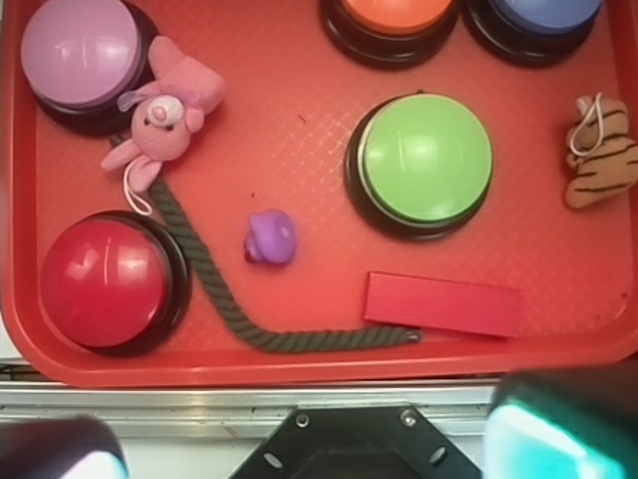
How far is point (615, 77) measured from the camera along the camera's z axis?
315 mm

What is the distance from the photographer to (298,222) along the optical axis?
291 millimetres

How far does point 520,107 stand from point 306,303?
185mm

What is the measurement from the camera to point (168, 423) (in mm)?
266

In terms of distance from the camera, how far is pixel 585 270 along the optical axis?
299 mm

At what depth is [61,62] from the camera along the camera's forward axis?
26.0 cm

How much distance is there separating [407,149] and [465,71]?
83mm

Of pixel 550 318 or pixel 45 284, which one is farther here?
pixel 550 318

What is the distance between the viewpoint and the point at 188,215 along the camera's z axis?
0.287m

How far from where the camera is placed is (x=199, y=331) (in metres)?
0.280

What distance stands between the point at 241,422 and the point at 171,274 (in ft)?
0.308

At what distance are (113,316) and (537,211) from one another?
26.2cm

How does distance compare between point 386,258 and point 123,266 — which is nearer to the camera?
point 123,266

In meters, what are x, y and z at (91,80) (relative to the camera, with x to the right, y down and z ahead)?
(-0.125, -0.088, 0.261)

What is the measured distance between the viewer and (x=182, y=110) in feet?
0.873

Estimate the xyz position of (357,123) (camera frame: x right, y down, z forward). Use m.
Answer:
(0.024, -0.072, 0.300)

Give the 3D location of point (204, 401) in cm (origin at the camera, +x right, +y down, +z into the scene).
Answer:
(-6.6, 9.3, 26.7)

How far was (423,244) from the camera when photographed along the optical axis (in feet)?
0.964

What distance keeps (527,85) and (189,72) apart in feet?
0.691

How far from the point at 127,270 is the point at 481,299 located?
0.203 m
